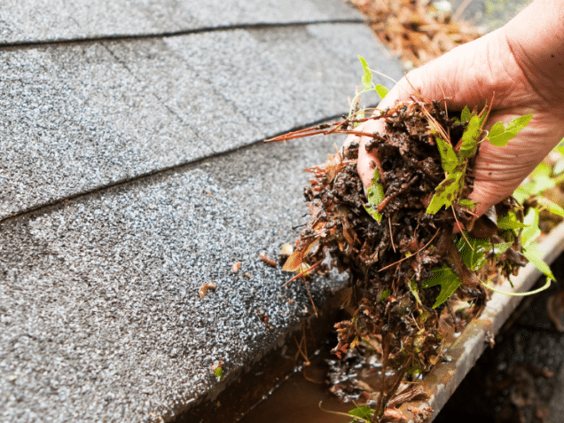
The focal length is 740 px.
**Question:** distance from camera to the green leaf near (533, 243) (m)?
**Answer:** Relative to the camera, the green leaf near (533, 243) sits at a depth of 0.479 m.

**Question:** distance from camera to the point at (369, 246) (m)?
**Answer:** Relative to the camera, the point at (369, 246) sits at a depth of 0.413 m.

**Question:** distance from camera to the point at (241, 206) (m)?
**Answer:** Relative to the camera, the point at (241, 206) sits at a depth of 0.452 m.

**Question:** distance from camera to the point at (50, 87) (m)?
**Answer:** Relative to the camera, the point at (50, 87) sits at a depth of 0.443 m.

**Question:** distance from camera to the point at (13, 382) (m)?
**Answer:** Relative to the camera, the point at (13, 382) sits at a depth of 0.315 m.

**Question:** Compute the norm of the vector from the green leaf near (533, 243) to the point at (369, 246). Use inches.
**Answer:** As the crow flies, the green leaf near (533, 243) to the point at (369, 246) is 5.4 in.

